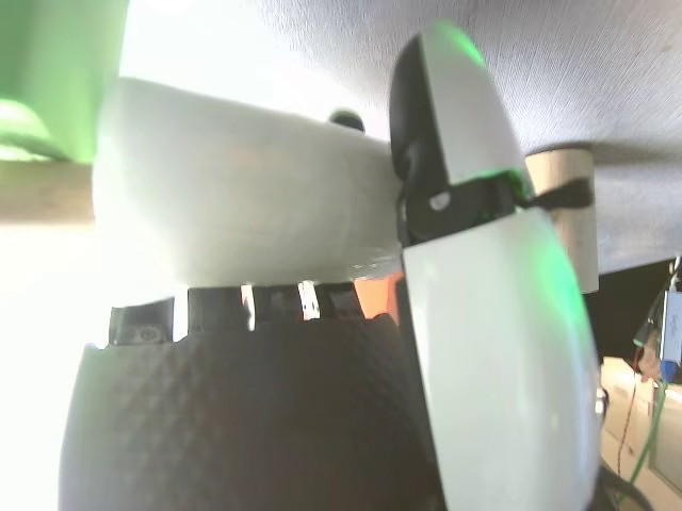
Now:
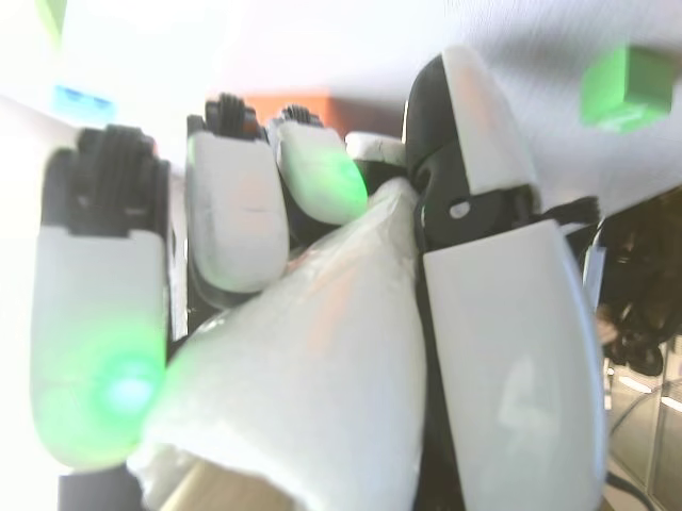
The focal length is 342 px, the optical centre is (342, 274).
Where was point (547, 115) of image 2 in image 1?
[660, 178]
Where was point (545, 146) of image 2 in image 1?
[642, 203]
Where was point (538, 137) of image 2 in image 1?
[638, 197]
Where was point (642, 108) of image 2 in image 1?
out of view
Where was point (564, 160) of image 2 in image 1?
[660, 214]
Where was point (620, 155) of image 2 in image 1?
out of view
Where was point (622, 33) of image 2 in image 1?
out of view
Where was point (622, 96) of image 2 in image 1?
out of view
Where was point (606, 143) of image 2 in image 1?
out of view
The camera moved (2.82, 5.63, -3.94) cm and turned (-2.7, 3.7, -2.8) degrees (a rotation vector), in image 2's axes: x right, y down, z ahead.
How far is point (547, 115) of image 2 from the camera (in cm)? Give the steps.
Match in image 1: (660, 178)
Lens distortion: too large to triangulate
Estimated depth ≈ 23.0 cm
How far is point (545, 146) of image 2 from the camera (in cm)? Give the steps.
Match in image 1: (642, 203)
Lens distortion: too large to triangulate
Estimated depth ≈ 27.7 cm
